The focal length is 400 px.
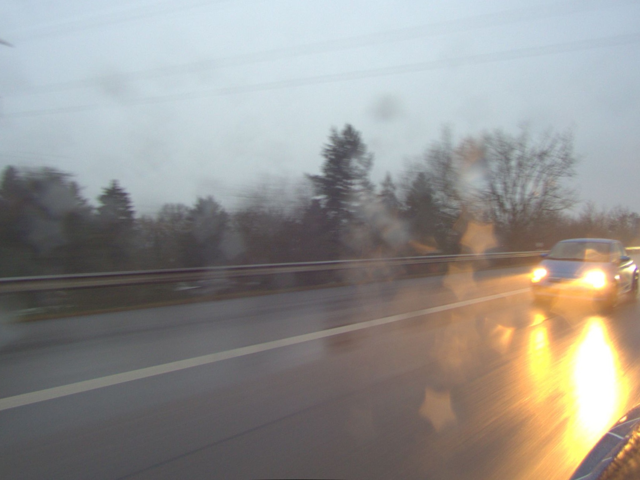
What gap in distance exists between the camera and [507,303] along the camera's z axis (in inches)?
352

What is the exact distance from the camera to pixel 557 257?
31.8 ft

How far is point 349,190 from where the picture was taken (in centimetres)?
5538

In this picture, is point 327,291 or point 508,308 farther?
point 327,291

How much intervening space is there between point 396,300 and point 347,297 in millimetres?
1133

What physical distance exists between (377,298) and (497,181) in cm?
2838

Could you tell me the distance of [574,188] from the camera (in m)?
39.7

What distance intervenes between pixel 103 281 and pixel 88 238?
4.51 m

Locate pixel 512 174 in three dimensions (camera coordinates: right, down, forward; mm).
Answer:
(19009, -6280, 40336)

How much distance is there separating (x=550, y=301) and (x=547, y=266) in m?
0.83

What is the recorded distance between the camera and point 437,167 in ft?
109

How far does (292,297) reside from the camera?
973 centimetres

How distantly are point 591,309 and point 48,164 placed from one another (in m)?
43.6

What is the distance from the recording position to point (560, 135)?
38574mm

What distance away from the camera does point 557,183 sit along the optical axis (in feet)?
134

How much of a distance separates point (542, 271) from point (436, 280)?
4458 mm

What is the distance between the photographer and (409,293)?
10.6 meters

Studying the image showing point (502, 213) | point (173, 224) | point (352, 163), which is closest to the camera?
point (173, 224)

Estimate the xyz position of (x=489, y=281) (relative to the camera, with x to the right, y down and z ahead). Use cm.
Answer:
(553, 132, 1334)

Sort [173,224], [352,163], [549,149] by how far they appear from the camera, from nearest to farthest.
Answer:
[173,224], [549,149], [352,163]

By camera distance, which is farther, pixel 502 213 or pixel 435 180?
pixel 502 213

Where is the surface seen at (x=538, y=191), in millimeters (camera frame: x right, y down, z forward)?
(20115, -4330, 37652)

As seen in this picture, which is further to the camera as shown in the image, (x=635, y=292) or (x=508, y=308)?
(x=635, y=292)
